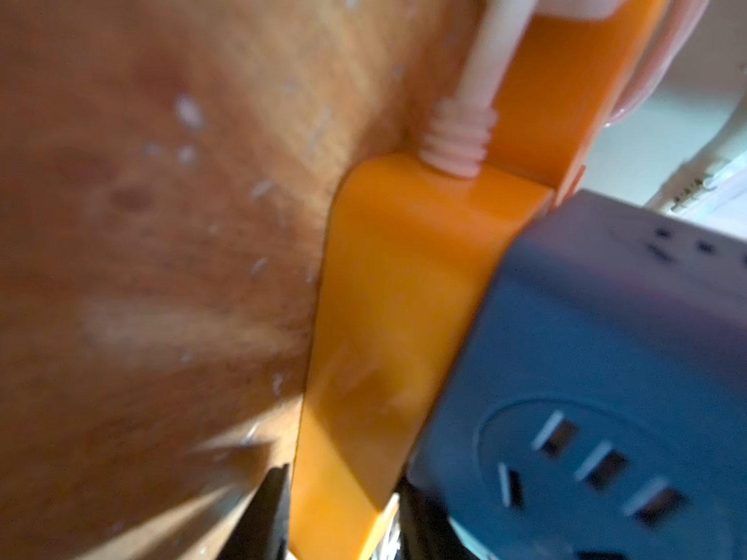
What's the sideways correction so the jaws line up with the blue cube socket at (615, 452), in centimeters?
4.4 cm right.

